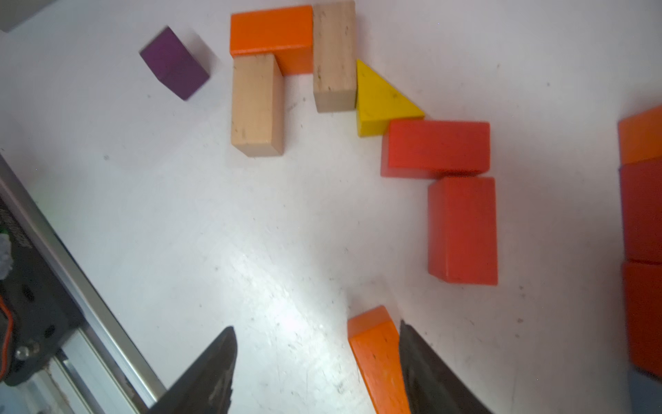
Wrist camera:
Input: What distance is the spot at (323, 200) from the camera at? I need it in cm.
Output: About 17.6cm from the camera.
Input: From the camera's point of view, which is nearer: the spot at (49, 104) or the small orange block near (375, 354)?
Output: Pretty sure it's the small orange block near (375, 354).
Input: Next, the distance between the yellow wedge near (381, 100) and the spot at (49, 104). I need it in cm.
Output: I'd say 29.0cm.
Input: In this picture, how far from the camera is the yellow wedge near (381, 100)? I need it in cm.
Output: The camera is 14.9cm from the yellow wedge near (381, 100).
